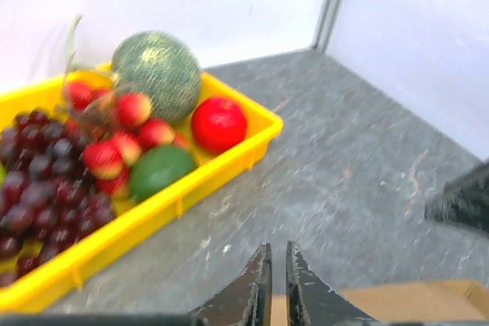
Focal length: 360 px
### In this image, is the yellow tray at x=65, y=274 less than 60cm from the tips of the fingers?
yep

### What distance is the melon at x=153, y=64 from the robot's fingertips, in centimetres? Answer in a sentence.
The distance separating the melon at x=153, y=64 from the fingertips is 37.5cm.

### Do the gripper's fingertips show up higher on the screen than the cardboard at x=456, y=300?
Yep.

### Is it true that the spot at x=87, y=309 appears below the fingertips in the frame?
Yep.

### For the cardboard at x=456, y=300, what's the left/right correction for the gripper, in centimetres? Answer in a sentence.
The arm's lateral step to align the jaws with the cardboard at x=456, y=300 is 15.4cm right.

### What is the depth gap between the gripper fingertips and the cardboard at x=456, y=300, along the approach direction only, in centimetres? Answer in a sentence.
Ignoring sideways offset, the cardboard at x=456, y=300 is ahead of the fingertips along the gripper's axis by 5.9cm.

